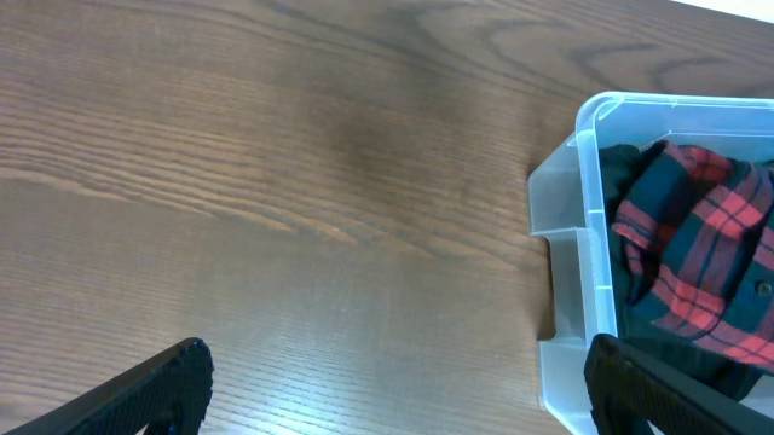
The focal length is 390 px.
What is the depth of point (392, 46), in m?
0.415
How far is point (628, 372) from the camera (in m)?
0.076
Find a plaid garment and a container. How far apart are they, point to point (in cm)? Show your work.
Plaid garment: at (692, 222), depth: about 29.6 cm
Container: at (727, 125), depth: about 30.3 cm
Offset in the image plane: about 8.3 cm
Depth offset = 30.3 - 29.6 = 0.7 cm
Distance = sqrt(offset in the image plane^2 + depth offset^2) = sqrt(8.3^2 + 0.7^2) = 8.3 cm
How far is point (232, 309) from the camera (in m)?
0.354
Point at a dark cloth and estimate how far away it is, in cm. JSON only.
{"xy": [729, 376], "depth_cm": 33.1}
